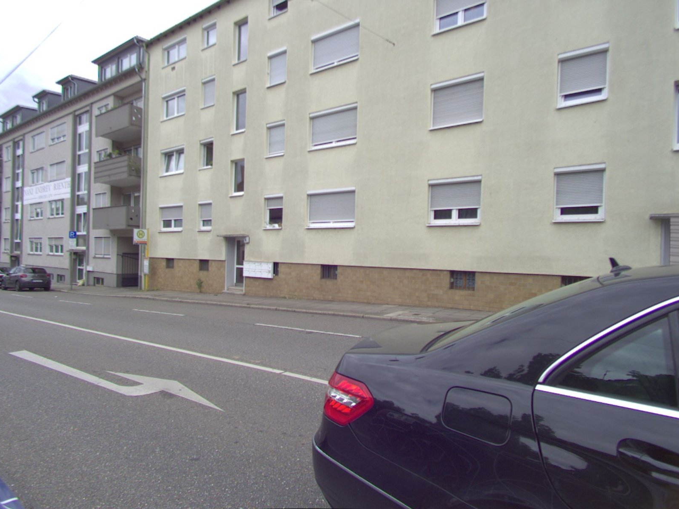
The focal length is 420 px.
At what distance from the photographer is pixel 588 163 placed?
10983 millimetres

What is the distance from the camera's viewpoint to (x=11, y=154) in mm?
36390

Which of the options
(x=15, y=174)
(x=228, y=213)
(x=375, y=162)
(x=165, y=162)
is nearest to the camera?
(x=375, y=162)

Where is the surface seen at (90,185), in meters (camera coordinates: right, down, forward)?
(-16.56, -4.45, 27.08)

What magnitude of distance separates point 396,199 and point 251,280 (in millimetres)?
7420

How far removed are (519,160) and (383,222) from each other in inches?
173

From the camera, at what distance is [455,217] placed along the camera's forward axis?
42.8 feet

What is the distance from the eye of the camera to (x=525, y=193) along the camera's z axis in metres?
11.8

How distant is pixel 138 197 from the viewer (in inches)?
1018

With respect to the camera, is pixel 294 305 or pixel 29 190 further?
pixel 29 190

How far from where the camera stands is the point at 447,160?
42.8 ft

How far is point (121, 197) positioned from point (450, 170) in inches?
848

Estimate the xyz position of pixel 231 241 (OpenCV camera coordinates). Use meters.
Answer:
(-4.92, -0.59, 19.05)

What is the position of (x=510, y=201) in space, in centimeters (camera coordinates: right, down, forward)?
(468, -141, 1202)

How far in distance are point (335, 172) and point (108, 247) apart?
17.8m

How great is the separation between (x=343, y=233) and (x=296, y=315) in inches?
149

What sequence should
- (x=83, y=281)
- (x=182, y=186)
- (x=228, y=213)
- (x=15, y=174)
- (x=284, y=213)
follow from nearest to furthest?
(x=284, y=213), (x=228, y=213), (x=182, y=186), (x=83, y=281), (x=15, y=174)

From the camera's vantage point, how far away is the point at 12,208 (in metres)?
35.9

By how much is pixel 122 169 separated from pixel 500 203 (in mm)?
19710

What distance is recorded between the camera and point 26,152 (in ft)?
113

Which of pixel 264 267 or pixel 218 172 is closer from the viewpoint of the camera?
pixel 264 267

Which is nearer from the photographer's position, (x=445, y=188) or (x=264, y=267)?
(x=445, y=188)

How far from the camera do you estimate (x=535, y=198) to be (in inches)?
458
